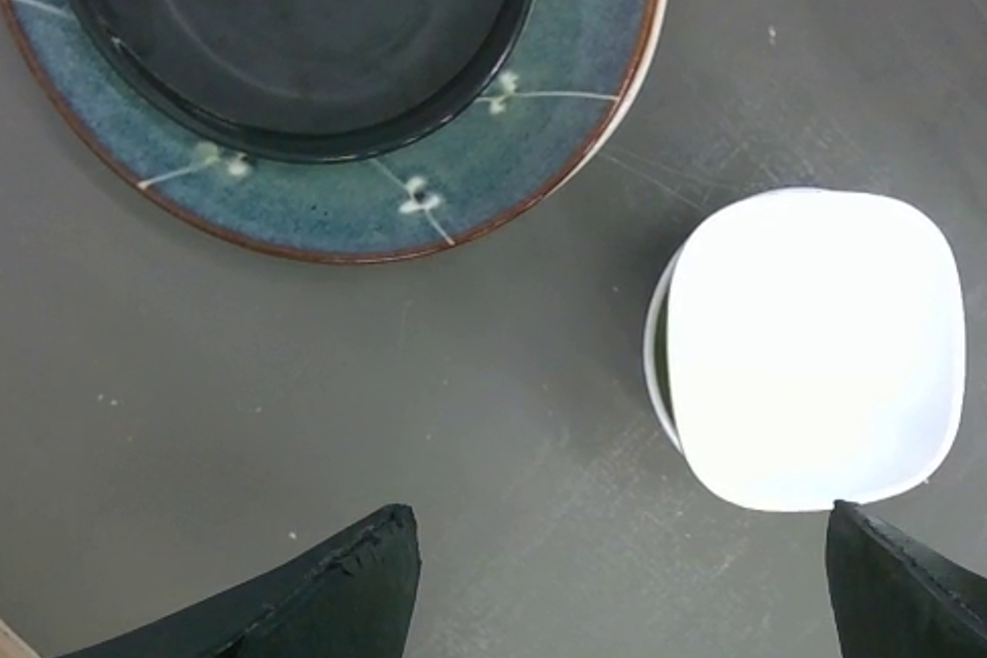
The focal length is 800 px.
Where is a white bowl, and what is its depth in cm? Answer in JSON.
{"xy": [813, 303], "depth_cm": 25.8}
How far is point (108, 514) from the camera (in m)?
0.308
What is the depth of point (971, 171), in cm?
33.0
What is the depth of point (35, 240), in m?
0.290
